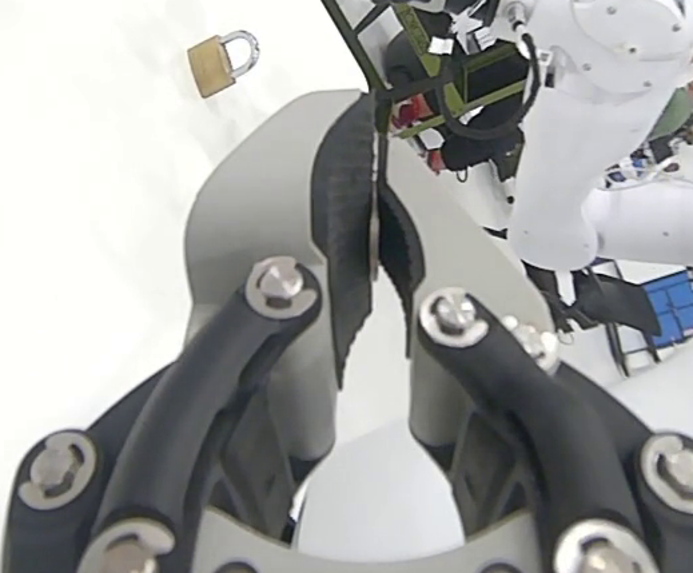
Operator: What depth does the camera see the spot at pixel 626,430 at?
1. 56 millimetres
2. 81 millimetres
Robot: 2
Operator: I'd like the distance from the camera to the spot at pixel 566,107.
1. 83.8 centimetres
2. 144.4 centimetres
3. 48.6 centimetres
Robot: 3
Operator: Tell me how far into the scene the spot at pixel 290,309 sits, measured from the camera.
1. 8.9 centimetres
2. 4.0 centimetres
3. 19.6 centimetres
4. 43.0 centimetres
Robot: 1
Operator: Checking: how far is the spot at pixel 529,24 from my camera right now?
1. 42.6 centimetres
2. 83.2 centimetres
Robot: 1
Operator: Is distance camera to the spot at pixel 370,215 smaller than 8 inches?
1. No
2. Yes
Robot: 2
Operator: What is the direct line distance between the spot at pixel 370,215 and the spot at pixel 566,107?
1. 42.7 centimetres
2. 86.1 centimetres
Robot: 1
